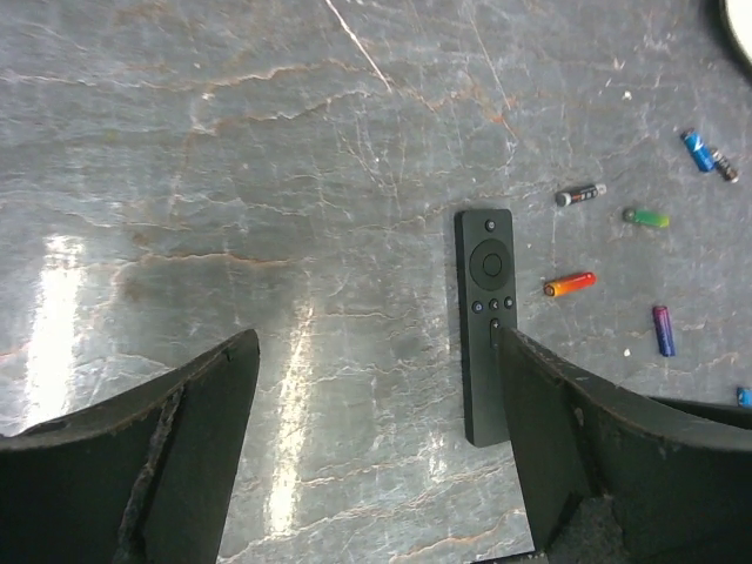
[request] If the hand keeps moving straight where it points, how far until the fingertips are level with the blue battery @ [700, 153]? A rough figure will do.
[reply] Roughly 25cm.
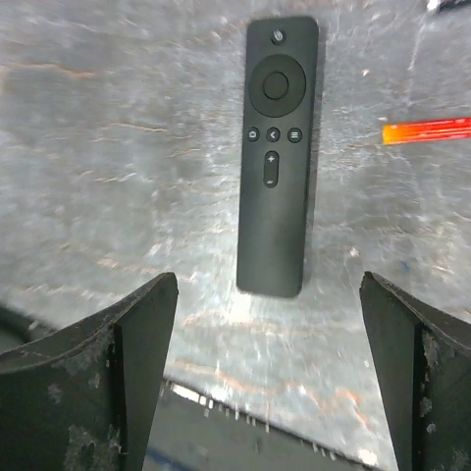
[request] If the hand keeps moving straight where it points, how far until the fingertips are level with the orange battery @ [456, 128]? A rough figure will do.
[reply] Roughly 8cm.
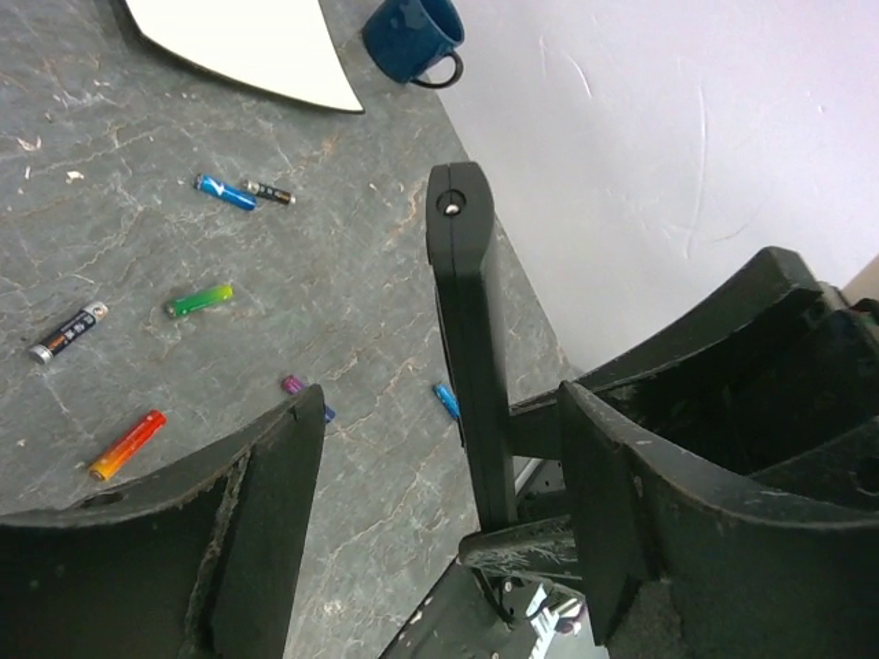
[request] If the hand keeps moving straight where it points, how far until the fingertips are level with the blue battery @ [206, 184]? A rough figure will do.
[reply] Roughly 23cm.
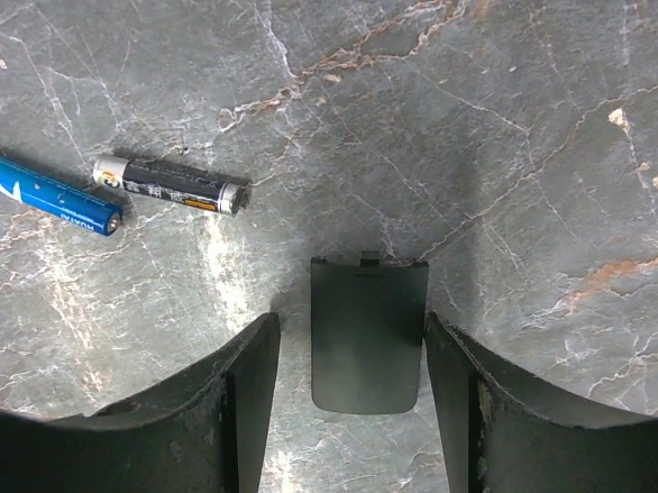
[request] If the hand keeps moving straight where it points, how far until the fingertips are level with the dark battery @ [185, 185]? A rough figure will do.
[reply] Roughly 2cm.
